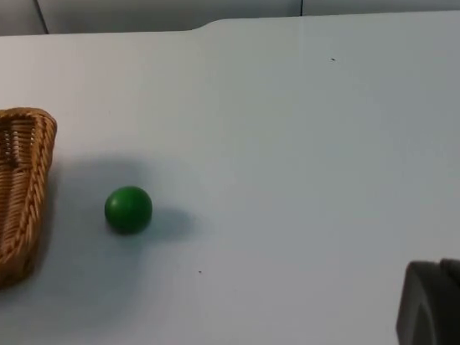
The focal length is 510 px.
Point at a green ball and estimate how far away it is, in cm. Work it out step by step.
Pixel: (129, 206)
Edge pixels: (104, 212), (152, 207)
Apparent size = √((152 - 104)² + (212 - 207)²) = 48 px
True size ≈ 4.3 cm
Distance from the camera = focal length · true size / apparent size = 510 · 4.3 / 48 = 45.7 cm
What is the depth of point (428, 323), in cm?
10.0
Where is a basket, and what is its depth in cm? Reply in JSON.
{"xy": [15, 137], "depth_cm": 52.0}
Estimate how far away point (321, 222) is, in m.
0.49
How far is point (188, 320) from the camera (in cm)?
41.8
